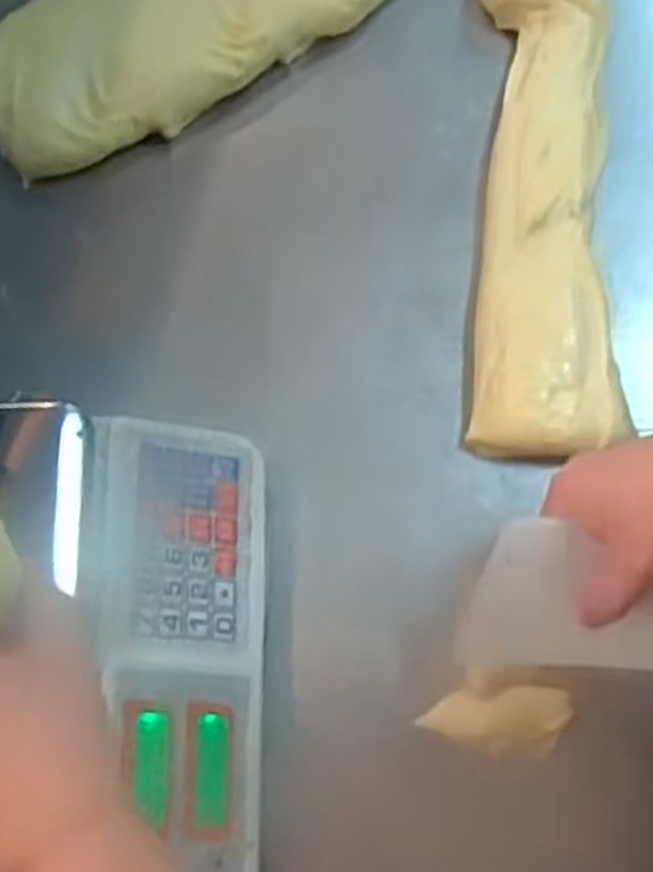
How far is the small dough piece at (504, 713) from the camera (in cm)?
56.0
